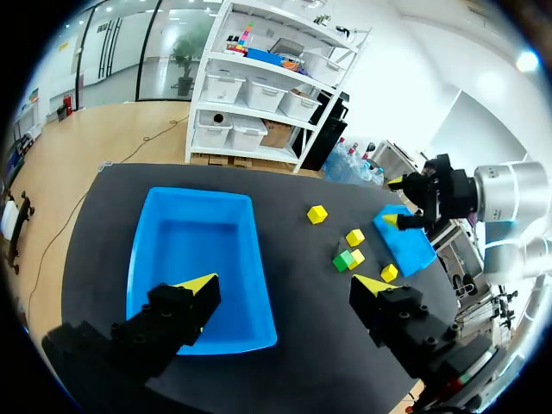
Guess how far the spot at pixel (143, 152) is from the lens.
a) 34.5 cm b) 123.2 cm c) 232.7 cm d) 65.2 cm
b) 123.2 cm
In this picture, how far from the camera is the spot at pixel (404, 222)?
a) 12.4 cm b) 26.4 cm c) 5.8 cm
b) 26.4 cm
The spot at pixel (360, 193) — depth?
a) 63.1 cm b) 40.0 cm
a) 63.1 cm
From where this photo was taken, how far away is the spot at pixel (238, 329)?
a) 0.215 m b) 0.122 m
a) 0.215 m
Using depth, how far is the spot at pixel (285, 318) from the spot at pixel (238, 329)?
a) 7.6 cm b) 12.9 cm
a) 7.6 cm
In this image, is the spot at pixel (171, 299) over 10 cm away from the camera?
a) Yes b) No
b) No
